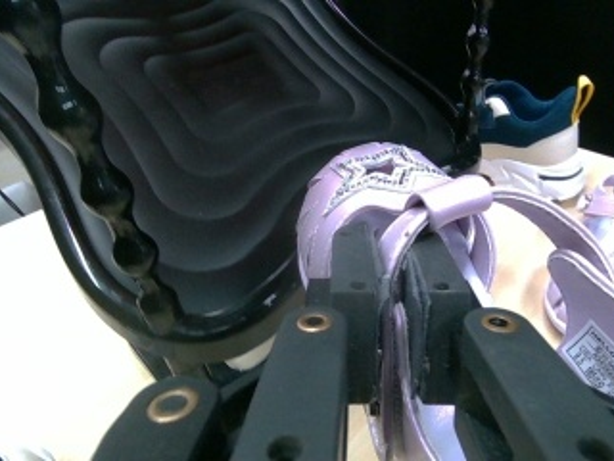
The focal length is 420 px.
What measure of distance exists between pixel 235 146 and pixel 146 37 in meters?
0.105

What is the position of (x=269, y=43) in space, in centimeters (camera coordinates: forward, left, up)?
(32.8, 2.9, 14.6)

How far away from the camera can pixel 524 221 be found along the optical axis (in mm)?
385

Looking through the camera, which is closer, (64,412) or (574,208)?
(64,412)

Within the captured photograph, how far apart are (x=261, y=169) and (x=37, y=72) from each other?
0.481 feet

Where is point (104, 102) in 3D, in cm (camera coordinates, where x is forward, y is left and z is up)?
(25.5, 11.8, 7.5)

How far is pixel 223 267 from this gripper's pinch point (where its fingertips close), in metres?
0.119

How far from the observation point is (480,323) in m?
0.069

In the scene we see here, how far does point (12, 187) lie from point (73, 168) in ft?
5.960

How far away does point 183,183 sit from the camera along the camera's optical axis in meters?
0.240

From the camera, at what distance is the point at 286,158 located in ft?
0.878

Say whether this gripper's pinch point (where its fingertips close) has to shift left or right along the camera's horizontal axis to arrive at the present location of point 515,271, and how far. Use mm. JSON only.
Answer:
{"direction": "right", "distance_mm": 155}

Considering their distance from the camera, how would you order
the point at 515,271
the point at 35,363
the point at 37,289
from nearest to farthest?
1. the point at 35,363
2. the point at 515,271
3. the point at 37,289

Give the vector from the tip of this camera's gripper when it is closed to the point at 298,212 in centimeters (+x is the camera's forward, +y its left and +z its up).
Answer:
(12.5, 2.4, 1.8)

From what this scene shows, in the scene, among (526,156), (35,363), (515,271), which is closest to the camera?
(35,363)

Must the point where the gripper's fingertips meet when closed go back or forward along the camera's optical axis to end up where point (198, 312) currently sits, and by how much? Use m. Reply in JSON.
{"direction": "forward", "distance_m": 0.075}

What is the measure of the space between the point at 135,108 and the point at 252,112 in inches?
2.82

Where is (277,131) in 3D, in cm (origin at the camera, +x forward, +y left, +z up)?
(28.1, 1.9, 6.6)

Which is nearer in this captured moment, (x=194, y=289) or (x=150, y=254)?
(x=150, y=254)

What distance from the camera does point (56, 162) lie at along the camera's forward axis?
0.739 ft

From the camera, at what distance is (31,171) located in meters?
0.219

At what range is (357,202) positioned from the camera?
0.429 feet

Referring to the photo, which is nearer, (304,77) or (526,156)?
(304,77)

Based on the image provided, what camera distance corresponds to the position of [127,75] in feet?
0.886

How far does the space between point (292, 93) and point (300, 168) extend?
0.076 m

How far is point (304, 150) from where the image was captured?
0.274m

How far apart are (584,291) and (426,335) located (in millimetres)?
68
